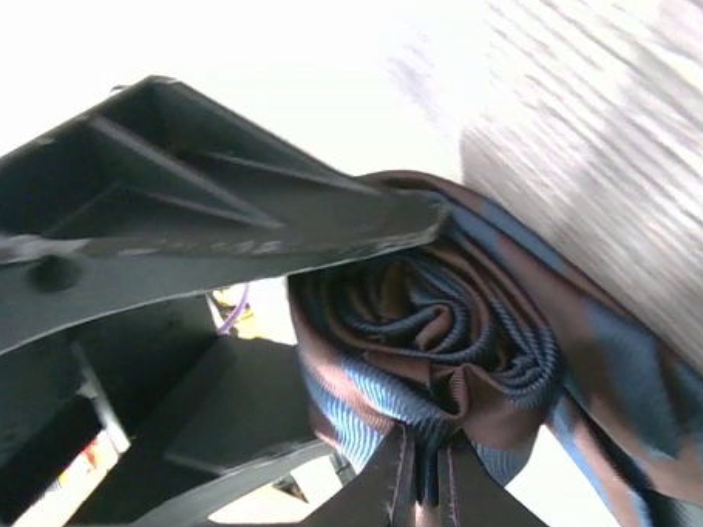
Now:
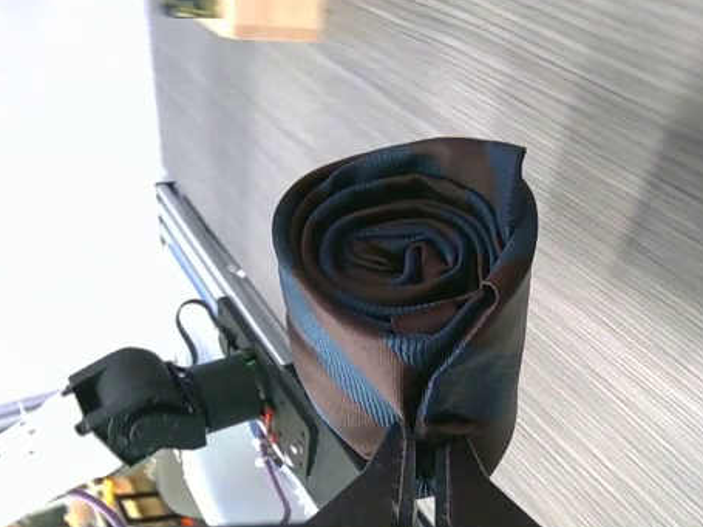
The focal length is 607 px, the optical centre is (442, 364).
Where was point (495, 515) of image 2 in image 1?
on the gripper
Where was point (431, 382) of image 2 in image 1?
moved
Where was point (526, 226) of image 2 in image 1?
moved
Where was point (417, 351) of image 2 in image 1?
moved
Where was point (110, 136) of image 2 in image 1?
out of view
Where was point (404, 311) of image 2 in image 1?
moved
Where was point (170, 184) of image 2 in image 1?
out of view
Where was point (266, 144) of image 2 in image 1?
out of view
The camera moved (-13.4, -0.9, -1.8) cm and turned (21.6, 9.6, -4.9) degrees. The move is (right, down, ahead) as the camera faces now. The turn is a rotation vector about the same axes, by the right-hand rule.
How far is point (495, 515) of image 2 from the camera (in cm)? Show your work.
In image 1: it moves with the camera, so can't triangulate
Depth by eye ≈ 8.8 cm
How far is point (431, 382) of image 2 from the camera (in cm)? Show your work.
In image 1: it moved, so can't triangulate
Depth by eye ≈ 12.2 cm
